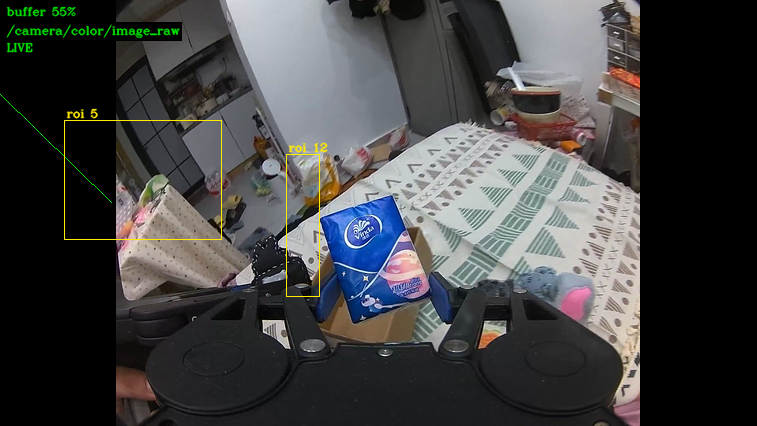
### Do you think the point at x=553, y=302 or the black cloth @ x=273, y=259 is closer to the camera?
the black cloth @ x=273, y=259

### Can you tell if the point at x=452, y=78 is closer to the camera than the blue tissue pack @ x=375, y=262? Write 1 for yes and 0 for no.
0

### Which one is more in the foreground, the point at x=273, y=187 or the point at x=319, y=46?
the point at x=319, y=46

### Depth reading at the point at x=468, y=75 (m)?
roughly 0.75m

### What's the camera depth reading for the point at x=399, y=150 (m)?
roughly 1.59m

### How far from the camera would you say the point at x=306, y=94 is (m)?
roughly 1.27m

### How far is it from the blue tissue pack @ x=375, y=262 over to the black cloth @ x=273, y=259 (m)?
roughly 0.11m

